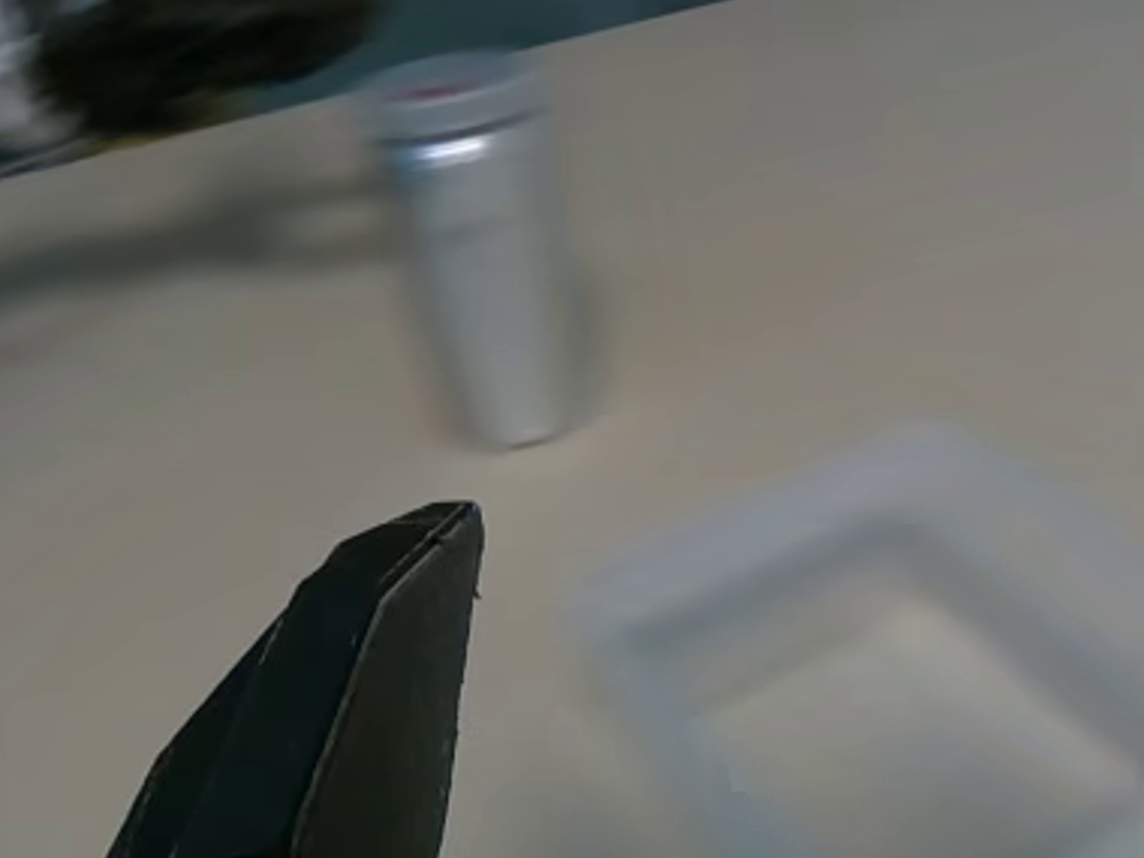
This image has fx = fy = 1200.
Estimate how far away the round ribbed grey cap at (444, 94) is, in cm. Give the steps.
Actual size ≈ 5.0 cm
Edges: (368, 113), (538, 73)
Size in pixels = sqrt((538 - 368)^2 + (113 - 73)^2) = 175 px
Depth = focal length * actual size / size in pixels = 1200 * 5.0 / 175 = 34.3 cm
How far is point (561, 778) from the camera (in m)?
0.258
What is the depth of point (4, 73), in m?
0.384
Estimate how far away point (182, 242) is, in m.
0.577
